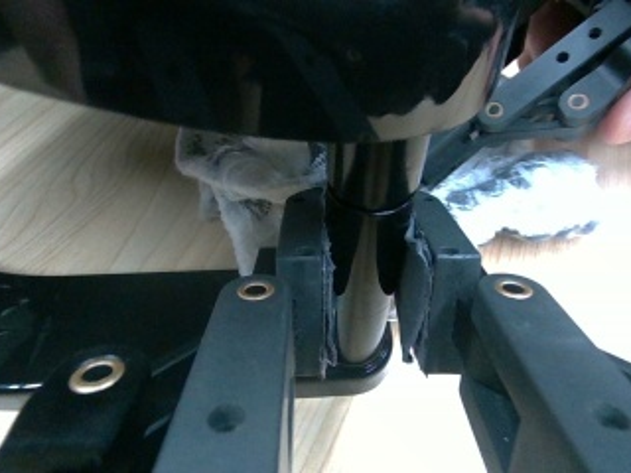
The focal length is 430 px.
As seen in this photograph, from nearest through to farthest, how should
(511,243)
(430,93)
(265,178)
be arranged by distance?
(430,93) → (265,178) → (511,243)

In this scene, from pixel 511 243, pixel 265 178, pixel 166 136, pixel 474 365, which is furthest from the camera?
pixel 166 136

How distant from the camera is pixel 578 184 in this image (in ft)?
0.488

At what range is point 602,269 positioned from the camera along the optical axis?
15.6 cm

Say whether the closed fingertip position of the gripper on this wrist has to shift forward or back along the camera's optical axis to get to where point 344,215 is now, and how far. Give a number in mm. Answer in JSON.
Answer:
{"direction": "back", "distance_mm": 27}

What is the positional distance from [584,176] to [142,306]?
158 mm

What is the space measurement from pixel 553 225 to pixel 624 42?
60mm

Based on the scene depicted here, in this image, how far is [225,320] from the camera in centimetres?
6.8

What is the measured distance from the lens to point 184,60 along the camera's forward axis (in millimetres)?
48

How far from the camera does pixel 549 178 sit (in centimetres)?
14.7

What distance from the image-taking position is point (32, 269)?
0.518 feet

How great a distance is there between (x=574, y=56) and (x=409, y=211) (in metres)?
0.084

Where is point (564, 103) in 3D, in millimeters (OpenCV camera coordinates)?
(75, -40, 125)

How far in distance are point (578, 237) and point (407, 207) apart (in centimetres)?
11.7

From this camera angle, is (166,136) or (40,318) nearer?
(40,318)

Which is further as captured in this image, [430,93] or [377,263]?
[377,263]

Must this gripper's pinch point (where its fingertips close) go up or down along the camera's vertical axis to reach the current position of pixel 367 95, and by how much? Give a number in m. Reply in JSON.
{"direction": "up", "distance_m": 0.019}

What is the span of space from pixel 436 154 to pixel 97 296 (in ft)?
0.391

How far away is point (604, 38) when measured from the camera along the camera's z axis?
121 mm

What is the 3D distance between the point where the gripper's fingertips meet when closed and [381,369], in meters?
0.039

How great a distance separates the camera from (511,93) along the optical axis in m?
0.130

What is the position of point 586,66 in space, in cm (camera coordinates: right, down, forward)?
(8.2, -5.1, 12.5)

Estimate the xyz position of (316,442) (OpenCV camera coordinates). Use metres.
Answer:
(0.000, 0.058, 0.120)

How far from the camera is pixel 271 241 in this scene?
124mm

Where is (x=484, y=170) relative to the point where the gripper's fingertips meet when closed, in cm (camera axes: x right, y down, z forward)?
(4.7, -2.6, 4.0)

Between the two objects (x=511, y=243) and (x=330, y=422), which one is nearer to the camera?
(x=330, y=422)

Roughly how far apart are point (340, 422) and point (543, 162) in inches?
4.42
